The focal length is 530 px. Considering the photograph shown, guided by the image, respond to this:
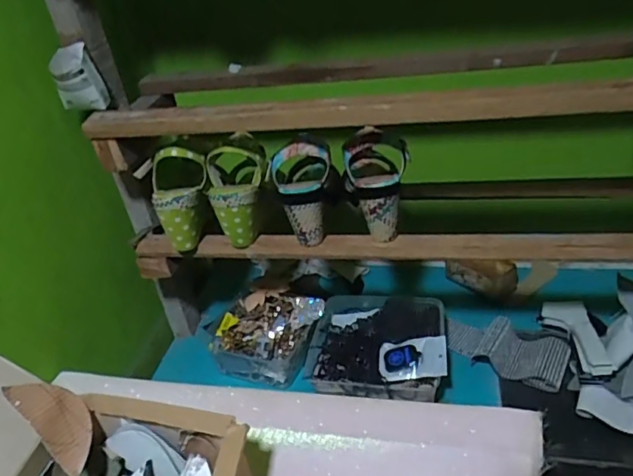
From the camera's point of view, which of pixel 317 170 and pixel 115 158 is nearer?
pixel 115 158

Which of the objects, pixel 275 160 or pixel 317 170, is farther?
pixel 317 170

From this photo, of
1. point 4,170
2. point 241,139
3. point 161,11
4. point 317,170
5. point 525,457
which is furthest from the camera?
point 161,11

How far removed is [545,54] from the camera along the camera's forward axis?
2.119 ft

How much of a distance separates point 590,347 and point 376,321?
316 mm

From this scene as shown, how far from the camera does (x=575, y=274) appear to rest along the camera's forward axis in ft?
2.955

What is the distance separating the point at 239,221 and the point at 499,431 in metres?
0.403

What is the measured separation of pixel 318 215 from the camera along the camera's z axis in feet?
2.234

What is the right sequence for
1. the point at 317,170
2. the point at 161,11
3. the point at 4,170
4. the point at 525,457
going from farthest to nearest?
1. the point at 161,11
2. the point at 317,170
3. the point at 4,170
4. the point at 525,457

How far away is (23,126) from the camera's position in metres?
0.665

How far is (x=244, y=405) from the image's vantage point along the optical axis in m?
0.619

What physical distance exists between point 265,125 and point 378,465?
15.83 inches

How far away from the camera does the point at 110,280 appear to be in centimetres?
85.1

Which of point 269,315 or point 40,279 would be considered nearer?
point 40,279

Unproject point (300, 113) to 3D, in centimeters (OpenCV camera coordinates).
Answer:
(-1.9, -14.6, 61.4)

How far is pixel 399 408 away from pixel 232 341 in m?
0.327

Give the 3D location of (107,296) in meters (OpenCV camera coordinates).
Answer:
(-0.335, 0.094, 0.841)

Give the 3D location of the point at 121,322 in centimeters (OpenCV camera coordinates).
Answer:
(-32.1, 13.9, 86.5)

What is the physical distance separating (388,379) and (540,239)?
10.95 inches

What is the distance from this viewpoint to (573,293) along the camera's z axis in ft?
2.981

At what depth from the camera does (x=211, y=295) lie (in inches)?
42.87

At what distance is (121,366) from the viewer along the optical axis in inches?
32.88

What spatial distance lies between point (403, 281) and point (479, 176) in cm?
29.7
